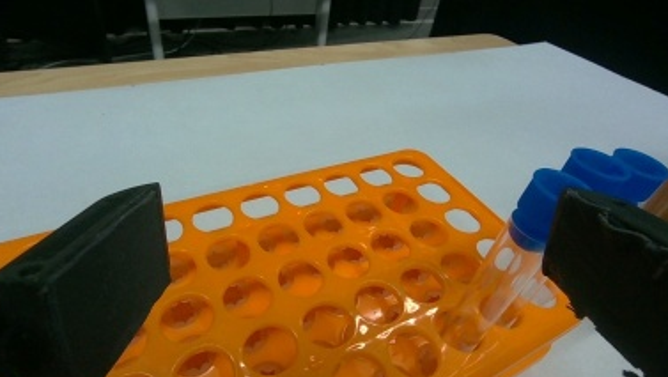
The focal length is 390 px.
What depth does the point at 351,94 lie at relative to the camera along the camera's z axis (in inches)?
15.29

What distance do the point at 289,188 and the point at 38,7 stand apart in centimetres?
181.0

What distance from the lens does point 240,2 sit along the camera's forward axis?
1604 mm

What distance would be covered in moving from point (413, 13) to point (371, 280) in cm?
279.3

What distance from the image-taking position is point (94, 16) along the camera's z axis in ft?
4.423

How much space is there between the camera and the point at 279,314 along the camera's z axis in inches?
5.56

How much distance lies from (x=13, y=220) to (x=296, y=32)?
7.270 ft

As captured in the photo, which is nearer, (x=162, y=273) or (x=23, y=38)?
(x=162, y=273)

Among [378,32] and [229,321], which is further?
[378,32]

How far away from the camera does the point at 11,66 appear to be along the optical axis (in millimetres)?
1521

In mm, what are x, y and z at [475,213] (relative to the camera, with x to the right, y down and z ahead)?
(72, 13, 199)

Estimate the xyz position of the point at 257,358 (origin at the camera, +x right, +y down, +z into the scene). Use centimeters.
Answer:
(-2.6, 5.8, 13.1)

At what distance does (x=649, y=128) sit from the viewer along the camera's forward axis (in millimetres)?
422

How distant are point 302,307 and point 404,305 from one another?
4.0 cm

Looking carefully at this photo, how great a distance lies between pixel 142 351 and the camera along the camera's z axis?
0.410 ft

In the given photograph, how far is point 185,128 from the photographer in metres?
0.307

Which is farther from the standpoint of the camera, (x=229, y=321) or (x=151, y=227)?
(x=229, y=321)

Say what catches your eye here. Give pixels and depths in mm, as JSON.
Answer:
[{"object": "orange rack", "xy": [298, 271], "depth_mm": 162}]
